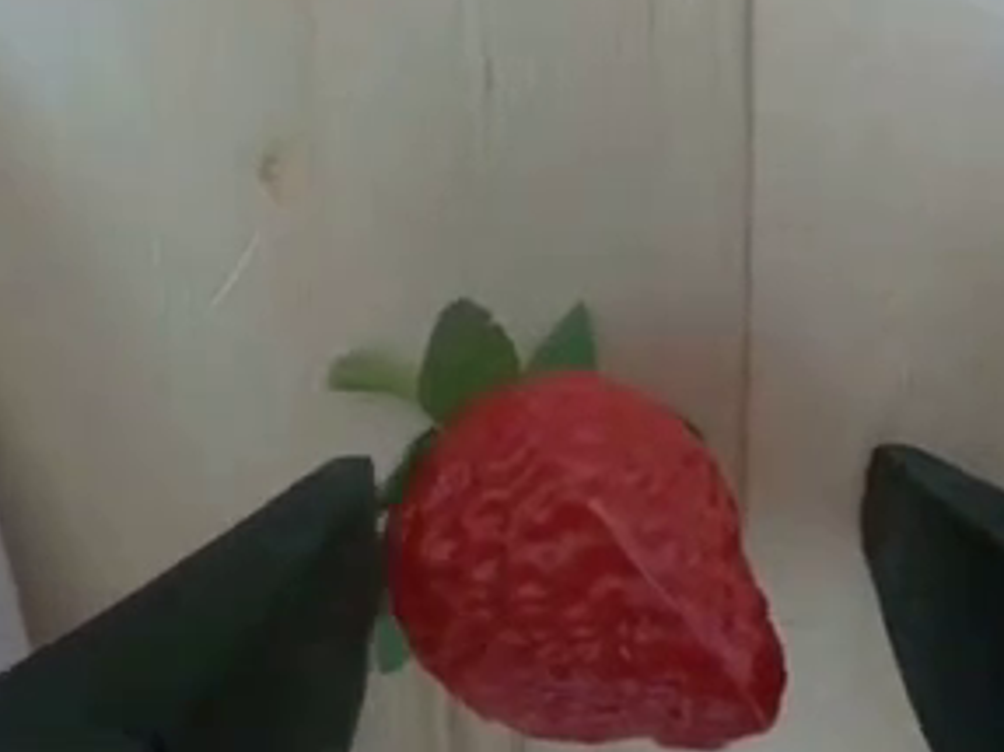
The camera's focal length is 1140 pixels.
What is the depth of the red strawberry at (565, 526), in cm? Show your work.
Real size ≈ 3.0 cm
Opposite edges: (387, 556), (732, 500)
Apparent size = √((732 − 387)² + (556 − 500)²) = 350 px
Distance from the camera = focal length × real size ÷ apparent size = 1140 × 3.0 ÷ 350 = 9.8 cm
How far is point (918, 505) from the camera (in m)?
0.09
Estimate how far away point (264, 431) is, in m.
0.13
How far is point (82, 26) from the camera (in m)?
0.12
